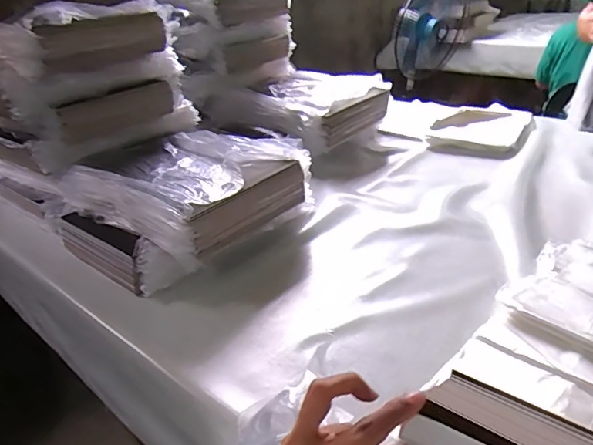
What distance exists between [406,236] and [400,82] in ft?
5.607

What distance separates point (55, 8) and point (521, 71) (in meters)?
2.182

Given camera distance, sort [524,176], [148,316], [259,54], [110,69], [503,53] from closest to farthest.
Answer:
1. [148,316]
2. [110,69]
3. [524,176]
4. [259,54]
5. [503,53]

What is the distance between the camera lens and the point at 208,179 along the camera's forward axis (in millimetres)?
791

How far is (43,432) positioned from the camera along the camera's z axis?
1366 millimetres

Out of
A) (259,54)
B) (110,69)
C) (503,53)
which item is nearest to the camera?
(110,69)

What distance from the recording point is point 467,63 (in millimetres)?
2377

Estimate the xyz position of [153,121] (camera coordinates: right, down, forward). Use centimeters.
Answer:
(-30.7, -21.5, 100.7)

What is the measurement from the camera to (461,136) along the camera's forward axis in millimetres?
1187

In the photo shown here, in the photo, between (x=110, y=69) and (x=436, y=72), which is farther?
(x=436, y=72)

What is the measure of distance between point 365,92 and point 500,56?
4.686 feet

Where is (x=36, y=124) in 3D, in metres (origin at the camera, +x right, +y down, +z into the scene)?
(-0.480, -0.180, 0.865)

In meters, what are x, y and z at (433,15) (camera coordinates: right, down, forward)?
(0.612, -0.921, 2.170)

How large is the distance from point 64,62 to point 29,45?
58mm

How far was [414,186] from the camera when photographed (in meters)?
1.042

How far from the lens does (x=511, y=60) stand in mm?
2316

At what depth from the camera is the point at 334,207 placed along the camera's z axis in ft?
3.164

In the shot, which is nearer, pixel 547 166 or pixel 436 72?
pixel 547 166

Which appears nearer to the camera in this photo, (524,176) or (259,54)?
(524,176)

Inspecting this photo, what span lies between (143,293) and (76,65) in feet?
1.447

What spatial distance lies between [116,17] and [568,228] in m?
0.909

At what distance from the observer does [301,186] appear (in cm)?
84.8

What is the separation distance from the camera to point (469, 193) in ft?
3.187
